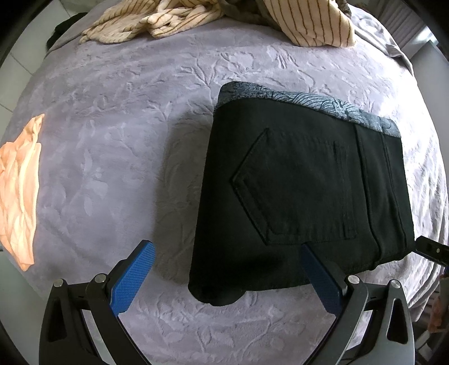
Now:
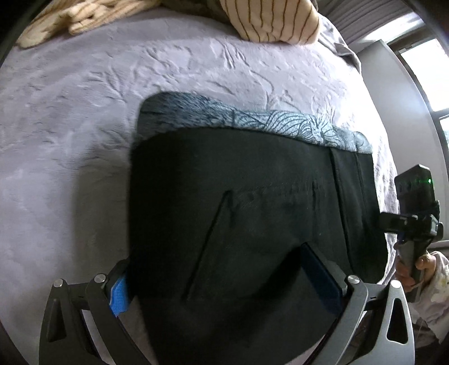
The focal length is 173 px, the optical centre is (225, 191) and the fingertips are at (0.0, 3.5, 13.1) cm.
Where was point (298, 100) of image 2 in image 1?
[336, 92]
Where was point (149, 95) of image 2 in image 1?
[226, 83]
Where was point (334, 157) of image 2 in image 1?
[357, 131]
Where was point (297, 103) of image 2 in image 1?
[334, 94]
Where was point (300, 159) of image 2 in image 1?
[323, 124]
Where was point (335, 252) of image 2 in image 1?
[354, 203]
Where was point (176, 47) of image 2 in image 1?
[242, 52]
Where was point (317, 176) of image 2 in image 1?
[339, 139]
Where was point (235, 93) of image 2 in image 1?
[285, 86]
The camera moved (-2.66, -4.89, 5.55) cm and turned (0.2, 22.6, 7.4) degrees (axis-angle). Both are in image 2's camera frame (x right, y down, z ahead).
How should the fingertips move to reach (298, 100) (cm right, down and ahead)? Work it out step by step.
Same point in image 1: (336, 92)
Lens distortion: too large to triangulate
Depth ≈ 18.3 cm
Right of the camera ≈ 9.2 cm
Down from the camera ≈ -11.4 cm
From the fingertips = (right, down, depth) - fingertips = (9.2, -11.4, 18.3) - (0.0, 3.5, 13.1) = (9.2, -14.9, 5.2) cm
Is that point where the fingertips would close? no
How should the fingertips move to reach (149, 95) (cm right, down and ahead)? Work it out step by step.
Same point in image 1: (226, 83)
Lens distortion: too large to triangulate
Depth ≈ 12.0 cm
Right of the camera ≈ -6.4 cm
Down from the camera ≈ -8.1 cm
From the fingertips = (right, down, depth) - fingertips = (-6.4, -8.1, 12.0) - (0.0, 3.5, 13.1) = (-6.4, -11.6, -1.1) cm
Is that point where the fingertips would close? no
